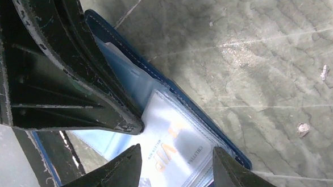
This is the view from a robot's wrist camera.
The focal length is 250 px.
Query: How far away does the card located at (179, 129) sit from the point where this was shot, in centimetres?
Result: 15.6 cm
